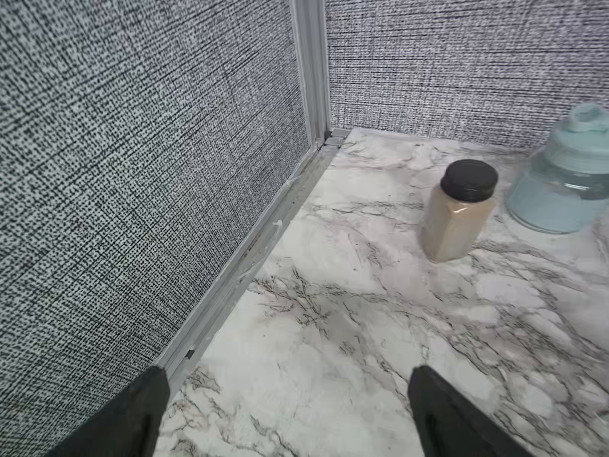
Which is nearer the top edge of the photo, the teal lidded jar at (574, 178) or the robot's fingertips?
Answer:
the teal lidded jar at (574, 178)
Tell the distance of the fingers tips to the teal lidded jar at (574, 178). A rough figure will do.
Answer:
0.33 meters
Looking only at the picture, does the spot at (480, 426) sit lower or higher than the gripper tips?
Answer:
lower
